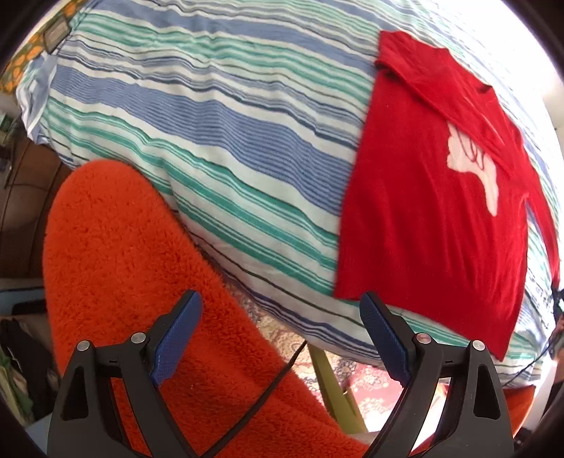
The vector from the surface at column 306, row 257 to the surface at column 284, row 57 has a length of 230 millimeters.
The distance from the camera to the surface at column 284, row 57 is 196 millimeters.
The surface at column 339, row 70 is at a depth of 189 millimeters.
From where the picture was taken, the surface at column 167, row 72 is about 190 millimeters away.
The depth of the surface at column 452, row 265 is 156 millimeters.
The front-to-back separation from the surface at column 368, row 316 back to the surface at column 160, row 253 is 30 millimeters.
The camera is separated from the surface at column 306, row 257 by 153 millimeters.
